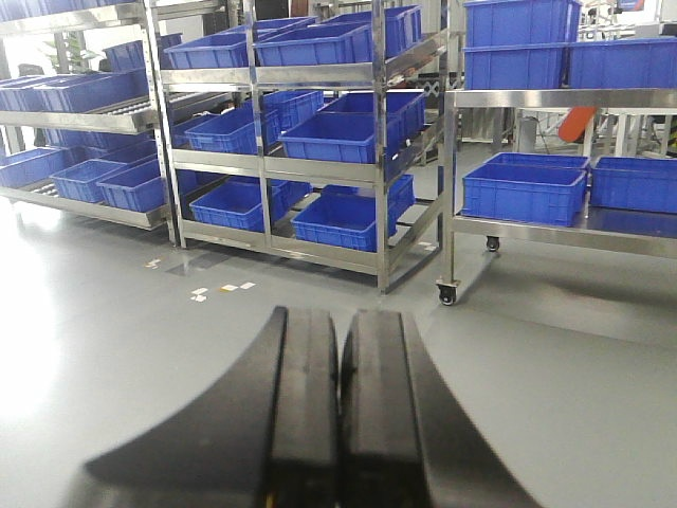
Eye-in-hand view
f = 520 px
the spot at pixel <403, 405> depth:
3.1 in
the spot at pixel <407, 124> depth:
94.8 in
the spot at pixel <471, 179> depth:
79.9 in
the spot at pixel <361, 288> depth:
91.8 in
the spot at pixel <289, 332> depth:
3.9 in
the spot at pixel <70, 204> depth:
126.4 in
